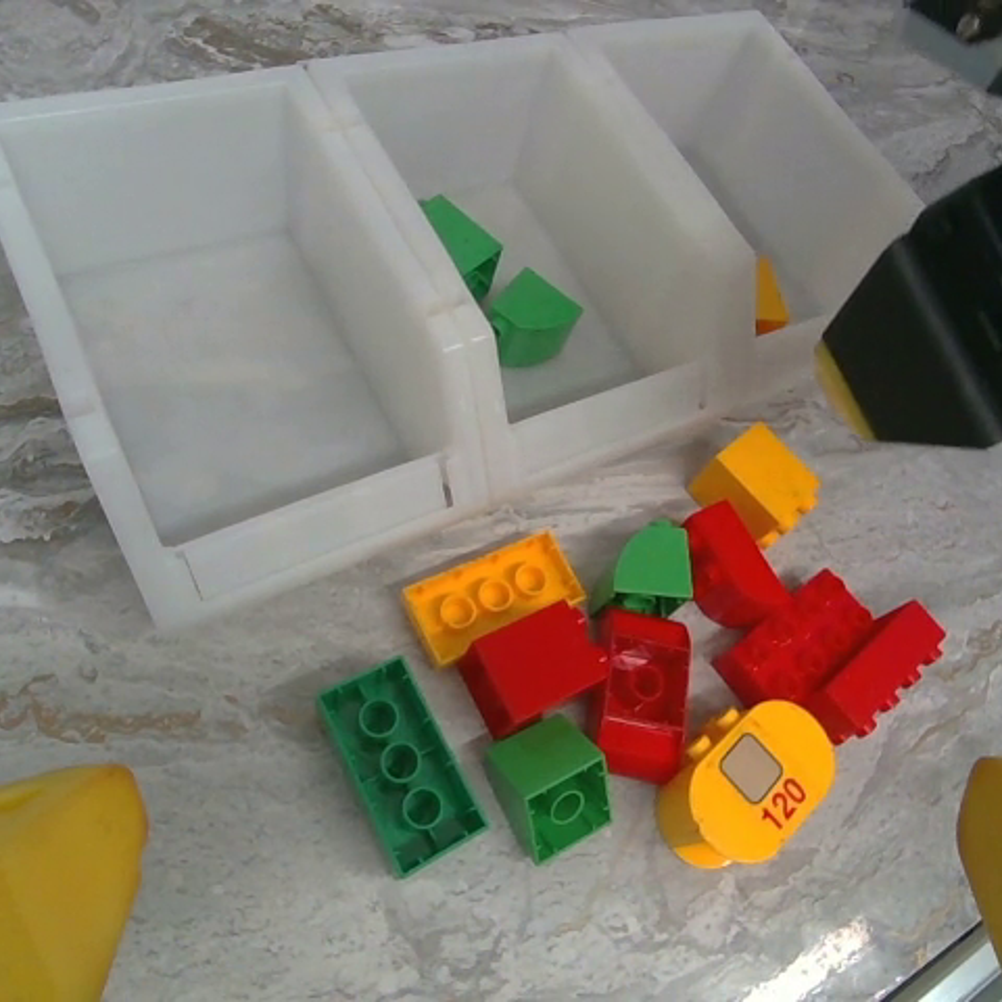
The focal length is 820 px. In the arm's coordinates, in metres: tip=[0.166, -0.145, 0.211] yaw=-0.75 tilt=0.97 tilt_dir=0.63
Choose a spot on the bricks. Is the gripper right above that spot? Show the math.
Bricks: at (652, 669)
Going straight down, the gripper lands at: (390, 896)
Offset right in the image ≈ 0.087 m
Offset up in the image ≈ 0.075 m
Image right, in the arm's axes = (cos(yaw), sin(yaw)) = (cos(-0.75), sin(-0.75)) = (0.732, -0.682)
Image up, in the arm's axes = (-sin(yaw), cos(yaw)) = (0.682, 0.732)
Move = offset right × image right + offset up × image up = 0.087 × (0.732, -0.682) + 0.075 × (0.682, 0.732) = (0.115, -0.004) m
Goal = tip + move = (0.166, -0.145) + (0.115, -0.004) = (0.281, -0.149) m
Length of the move = √(0.115² + (-0.004)²) = 0.115 m
Lined up (within 0.02 m)? 0.115 ≥ 0.02, so no
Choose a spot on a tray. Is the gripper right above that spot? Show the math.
Tray: at (307, 552)
Going straight down, the gripper lands at: (390, 896)
Offset right in the image ≈ -0.038 m
Offset up in the image ≈ 0.101 m
Image right, in the arm's axes = (cos(yaw), sin(yaw)) = (cos(-0.75), sin(-0.75)) = (0.732, -0.682)
Image up, in the arm's axes = (-sin(yaw), cos(yaw)) = (0.682, 0.732)
Move = offset right × image right + offset up × image up = -0.038 × (0.732, -0.682) + 0.101 × (0.682, 0.732) = (0.041, 0.100) m
Goal = tip + move = (0.166, -0.145) + (0.041, 0.100) = (0.207, -0.045) m
Length of the move = √(0.041² + 0.100²) = 0.108 m
Lined up (within 0.02 m)? 0.108 ≥ 0.02, so no
